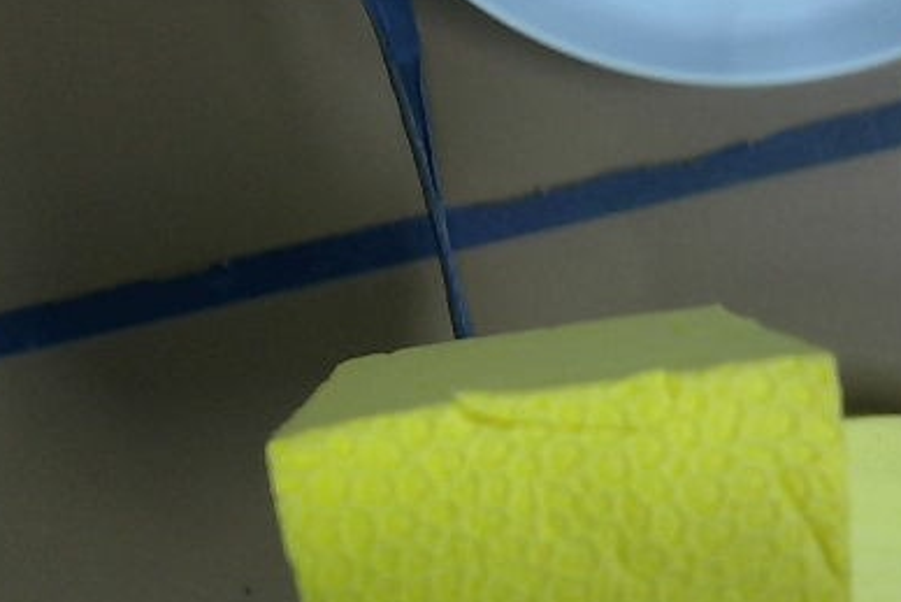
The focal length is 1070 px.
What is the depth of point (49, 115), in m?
0.233
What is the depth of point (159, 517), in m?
0.256
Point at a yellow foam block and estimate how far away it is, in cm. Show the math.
Location: (567, 538)
Edge pixels: (291, 556), (848, 556)
Size in pixels = 848 - 291 = 557 px
Actual size ~ 6.1 cm
Depth = focal length * actual size / size in pixels = 1070 * 6.1 / 557 = 11.7 cm
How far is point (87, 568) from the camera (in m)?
0.259
